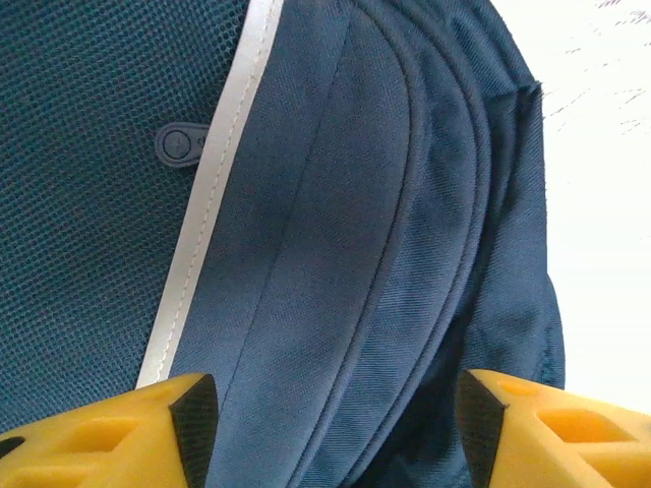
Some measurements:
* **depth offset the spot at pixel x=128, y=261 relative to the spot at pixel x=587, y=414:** 56 mm.
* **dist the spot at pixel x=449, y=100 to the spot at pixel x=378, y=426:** 114 mm.
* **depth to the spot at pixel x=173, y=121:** 117 mm.
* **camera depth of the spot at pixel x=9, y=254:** 125 mm.
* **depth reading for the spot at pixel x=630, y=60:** 176 mm.
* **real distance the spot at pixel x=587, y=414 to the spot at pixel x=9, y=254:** 159 mm.
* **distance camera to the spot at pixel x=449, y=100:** 125 mm.
